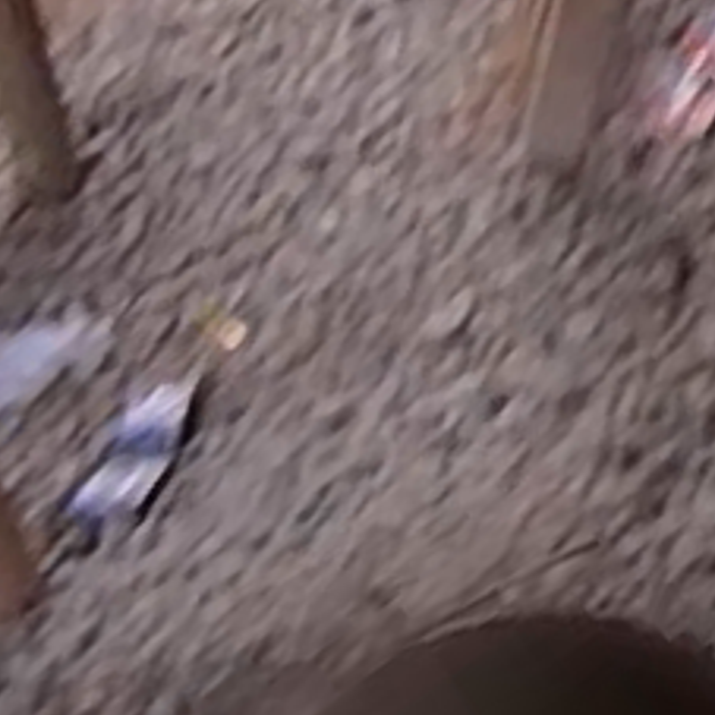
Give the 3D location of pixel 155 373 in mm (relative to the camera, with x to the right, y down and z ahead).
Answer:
(-213, 17, 1995)

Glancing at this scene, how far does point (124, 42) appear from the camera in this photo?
2361mm

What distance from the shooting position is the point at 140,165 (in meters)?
2.206

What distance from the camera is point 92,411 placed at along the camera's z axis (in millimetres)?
1968

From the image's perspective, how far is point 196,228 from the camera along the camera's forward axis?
2.141 metres

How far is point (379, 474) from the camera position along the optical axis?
5.869 ft

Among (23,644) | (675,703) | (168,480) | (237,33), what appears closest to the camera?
(675,703)

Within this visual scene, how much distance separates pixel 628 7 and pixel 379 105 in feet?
1.119

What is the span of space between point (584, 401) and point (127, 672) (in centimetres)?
54.1

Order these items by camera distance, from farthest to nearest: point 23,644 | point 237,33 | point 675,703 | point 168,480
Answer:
1. point 237,33
2. point 168,480
3. point 23,644
4. point 675,703

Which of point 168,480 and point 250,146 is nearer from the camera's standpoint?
point 168,480

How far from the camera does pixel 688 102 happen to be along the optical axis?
2224mm

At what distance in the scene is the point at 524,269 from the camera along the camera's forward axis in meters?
2.030

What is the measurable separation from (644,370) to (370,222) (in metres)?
0.416

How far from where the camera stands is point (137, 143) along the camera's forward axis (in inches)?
87.97

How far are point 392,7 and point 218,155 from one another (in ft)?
1.120

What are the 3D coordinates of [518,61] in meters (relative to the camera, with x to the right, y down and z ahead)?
(0.195, -0.359, 2.260)

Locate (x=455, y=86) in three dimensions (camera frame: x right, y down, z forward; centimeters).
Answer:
(11.9, -32.9, 226.8)

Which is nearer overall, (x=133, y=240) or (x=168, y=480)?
(x=168, y=480)

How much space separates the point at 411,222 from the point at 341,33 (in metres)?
0.369

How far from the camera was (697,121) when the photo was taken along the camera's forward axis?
2206 mm

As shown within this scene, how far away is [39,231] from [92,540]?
498 mm
